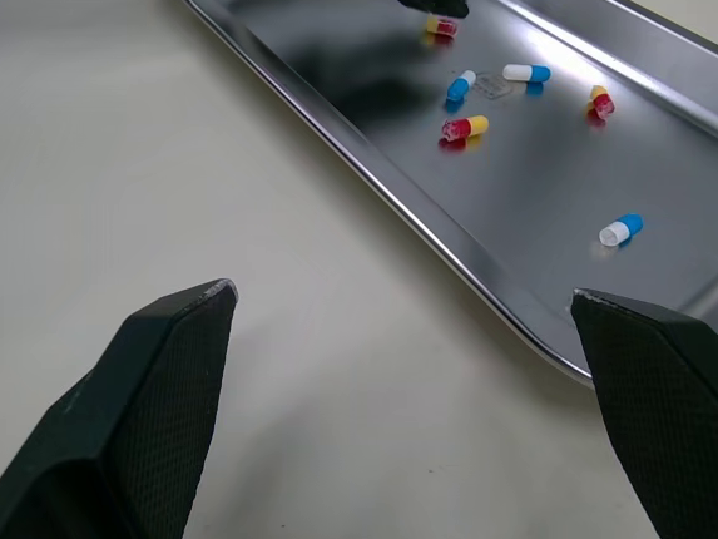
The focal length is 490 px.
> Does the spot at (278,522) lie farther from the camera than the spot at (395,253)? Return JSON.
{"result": false}
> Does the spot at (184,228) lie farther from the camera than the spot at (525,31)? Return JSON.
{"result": false}
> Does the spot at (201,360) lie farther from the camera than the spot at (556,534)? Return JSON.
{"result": false}
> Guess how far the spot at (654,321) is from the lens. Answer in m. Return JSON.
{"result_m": 0.075}
